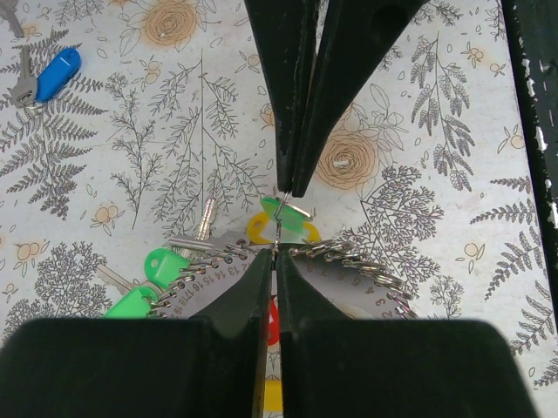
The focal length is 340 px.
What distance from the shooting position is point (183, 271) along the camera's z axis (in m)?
0.17

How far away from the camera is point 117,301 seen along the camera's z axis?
211 millimetres

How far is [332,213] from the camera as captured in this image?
0.21m

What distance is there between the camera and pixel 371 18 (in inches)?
3.03

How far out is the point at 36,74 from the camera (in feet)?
0.85

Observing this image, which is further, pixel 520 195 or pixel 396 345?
pixel 520 195

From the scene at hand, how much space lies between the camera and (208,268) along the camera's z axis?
6.50 inches

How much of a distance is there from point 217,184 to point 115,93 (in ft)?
0.36

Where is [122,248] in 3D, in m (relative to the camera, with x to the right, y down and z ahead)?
(-0.103, 0.023, 0.219)

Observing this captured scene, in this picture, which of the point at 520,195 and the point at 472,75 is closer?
the point at 520,195

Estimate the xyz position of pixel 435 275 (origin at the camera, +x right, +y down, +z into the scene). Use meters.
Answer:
(0.087, 0.035, 0.191)

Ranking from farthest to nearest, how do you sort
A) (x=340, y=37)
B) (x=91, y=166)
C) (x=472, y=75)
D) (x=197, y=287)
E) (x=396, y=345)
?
(x=91, y=166) > (x=472, y=75) > (x=197, y=287) > (x=340, y=37) > (x=396, y=345)

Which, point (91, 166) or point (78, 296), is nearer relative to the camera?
point (78, 296)

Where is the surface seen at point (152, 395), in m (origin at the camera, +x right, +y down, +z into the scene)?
(-0.011, 0.016, 0.030)

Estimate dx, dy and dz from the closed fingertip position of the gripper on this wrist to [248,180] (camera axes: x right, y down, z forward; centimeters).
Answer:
(-1.7, -4.0, 6.9)

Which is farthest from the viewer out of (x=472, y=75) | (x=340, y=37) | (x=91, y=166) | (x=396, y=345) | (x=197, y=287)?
(x=91, y=166)

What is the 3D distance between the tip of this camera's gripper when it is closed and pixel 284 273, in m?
0.04

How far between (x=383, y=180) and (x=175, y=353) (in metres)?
0.19

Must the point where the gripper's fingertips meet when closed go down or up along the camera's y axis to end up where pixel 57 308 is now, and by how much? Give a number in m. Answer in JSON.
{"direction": "down", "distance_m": 0.043}

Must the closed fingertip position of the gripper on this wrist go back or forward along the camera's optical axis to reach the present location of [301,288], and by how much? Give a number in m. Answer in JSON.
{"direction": "back", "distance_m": 0.050}

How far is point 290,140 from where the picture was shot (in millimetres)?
114

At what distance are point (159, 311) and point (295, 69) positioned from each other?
143mm

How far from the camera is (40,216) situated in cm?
23.2

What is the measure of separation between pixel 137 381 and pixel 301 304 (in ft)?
0.20

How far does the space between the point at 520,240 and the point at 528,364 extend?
6.5 cm

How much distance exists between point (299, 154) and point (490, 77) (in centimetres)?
17.1

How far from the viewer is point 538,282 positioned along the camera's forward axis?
183 millimetres
